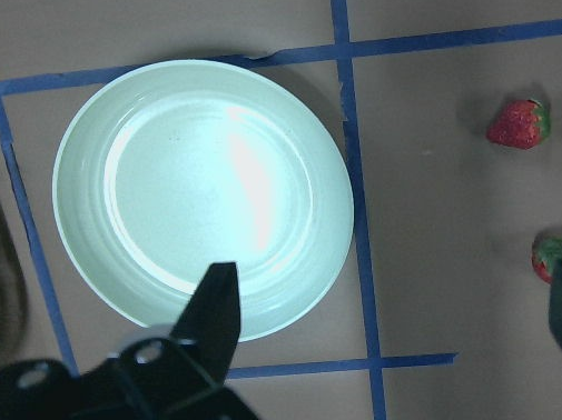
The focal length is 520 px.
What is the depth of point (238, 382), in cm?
40.7
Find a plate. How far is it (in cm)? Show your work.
Pixel: (193, 165)
Endpoints: (54, 176), (351, 217)
Apparent span = sqrt((351 - 54)**2 + (217 - 176)**2) = 300 px
Physical span ~ 19.6 cm
Distance from the camera = focal length * physical span / apparent span = 520 * 19.6 / 300 = 34.0 cm
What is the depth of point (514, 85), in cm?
33.6
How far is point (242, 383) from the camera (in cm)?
40.7
